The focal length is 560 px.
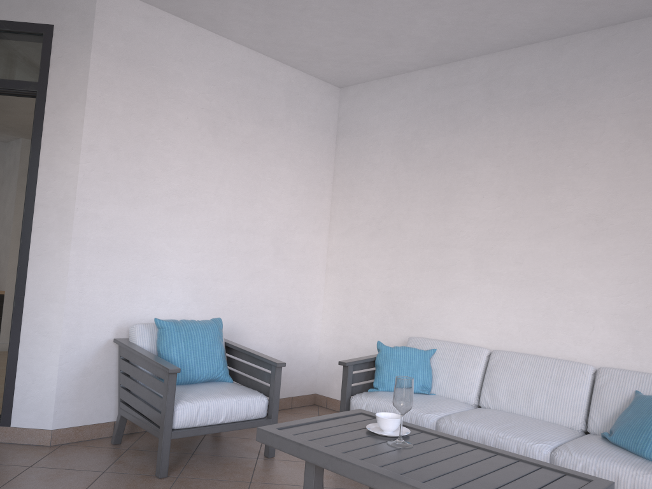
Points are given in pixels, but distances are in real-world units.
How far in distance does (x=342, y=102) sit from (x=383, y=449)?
141 inches

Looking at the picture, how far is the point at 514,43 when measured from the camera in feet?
13.1

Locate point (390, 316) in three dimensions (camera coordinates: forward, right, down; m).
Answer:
(4.59, 0.53, 0.58)

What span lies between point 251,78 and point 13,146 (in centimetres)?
454

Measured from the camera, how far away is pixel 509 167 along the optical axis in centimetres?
401

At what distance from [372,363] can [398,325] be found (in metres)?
0.60

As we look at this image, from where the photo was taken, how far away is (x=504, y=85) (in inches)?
161

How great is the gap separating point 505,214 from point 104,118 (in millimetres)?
2784

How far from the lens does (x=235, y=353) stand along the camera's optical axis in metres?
3.96

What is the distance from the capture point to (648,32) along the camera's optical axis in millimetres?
3460

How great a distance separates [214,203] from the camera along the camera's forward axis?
4.25 meters

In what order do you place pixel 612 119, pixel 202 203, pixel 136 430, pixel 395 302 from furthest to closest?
pixel 395 302, pixel 202 203, pixel 136 430, pixel 612 119

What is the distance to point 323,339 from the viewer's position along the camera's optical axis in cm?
508

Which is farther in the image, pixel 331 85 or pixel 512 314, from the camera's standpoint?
pixel 331 85

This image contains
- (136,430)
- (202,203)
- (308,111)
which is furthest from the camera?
(308,111)

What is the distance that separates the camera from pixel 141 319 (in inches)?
151

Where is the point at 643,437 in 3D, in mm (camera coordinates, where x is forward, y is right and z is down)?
(2720, 1529, 931)

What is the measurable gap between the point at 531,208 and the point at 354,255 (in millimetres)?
1600

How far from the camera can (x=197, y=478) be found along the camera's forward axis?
3.10 metres

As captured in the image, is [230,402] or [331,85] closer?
[230,402]

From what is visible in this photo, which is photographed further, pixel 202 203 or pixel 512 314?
pixel 202 203

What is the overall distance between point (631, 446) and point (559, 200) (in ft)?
5.28

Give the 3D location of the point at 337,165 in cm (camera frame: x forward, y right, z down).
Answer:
(516, 11, -72)
